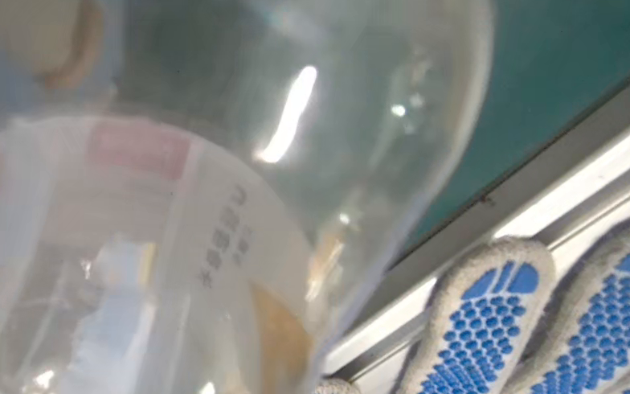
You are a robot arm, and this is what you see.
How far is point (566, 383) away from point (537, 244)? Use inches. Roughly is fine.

2 inches.

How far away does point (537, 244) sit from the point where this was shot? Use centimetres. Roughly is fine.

17 centimetres.

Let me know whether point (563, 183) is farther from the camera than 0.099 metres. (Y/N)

Y.

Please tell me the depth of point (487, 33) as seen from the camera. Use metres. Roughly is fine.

0.12 metres.

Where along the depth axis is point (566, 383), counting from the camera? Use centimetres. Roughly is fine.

20 centimetres.

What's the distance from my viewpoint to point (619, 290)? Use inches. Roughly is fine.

7 inches.

